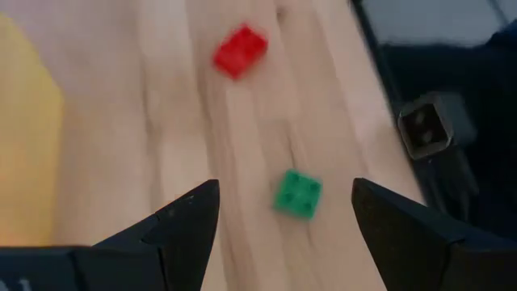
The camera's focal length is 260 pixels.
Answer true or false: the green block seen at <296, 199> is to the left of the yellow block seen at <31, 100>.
false
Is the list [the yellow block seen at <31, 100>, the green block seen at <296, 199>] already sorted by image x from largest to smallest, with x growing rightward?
no
